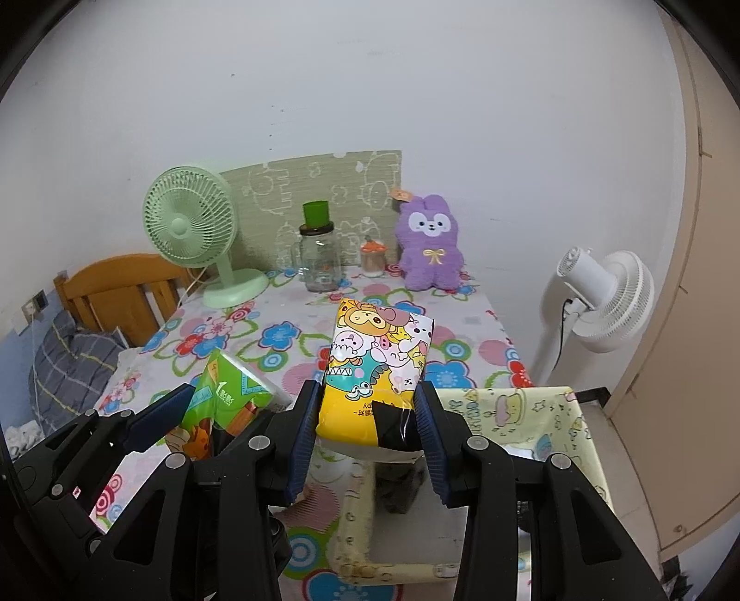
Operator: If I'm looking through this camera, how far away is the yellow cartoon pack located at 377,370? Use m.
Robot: 0.116
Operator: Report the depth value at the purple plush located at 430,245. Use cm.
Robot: 55.2
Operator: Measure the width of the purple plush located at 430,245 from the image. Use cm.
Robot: 12.7
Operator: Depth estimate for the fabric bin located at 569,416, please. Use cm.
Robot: 19.7
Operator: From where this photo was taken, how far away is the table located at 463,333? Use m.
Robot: 0.450
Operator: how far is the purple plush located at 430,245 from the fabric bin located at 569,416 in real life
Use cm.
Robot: 42.8
